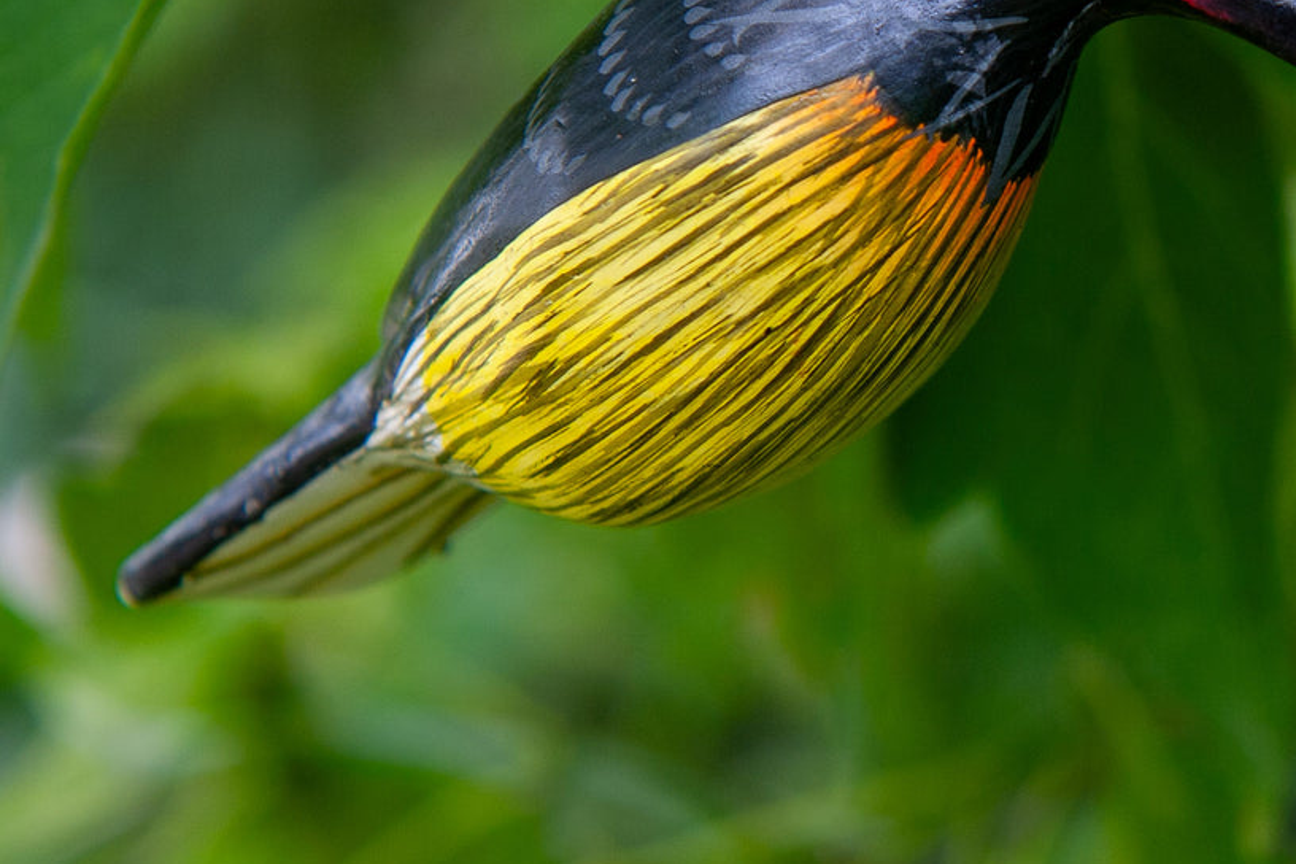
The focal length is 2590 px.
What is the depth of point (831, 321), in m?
0.14
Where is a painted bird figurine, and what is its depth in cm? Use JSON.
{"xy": [777, 159], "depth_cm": 13.8}
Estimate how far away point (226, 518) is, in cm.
15.6
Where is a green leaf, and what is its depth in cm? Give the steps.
Pixel: (1144, 394)
Opposite edges: (1117, 30), (1234, 791)
Apparent size = √((1234 − 1117)² + (791 − 30)²) = 770 px
True size ≈ 5.9 cm
Distance from the camera = focal length × true size / apparent size = 2590 × 5.9 / 770 = 19.8 cm
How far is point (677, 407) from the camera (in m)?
0.14
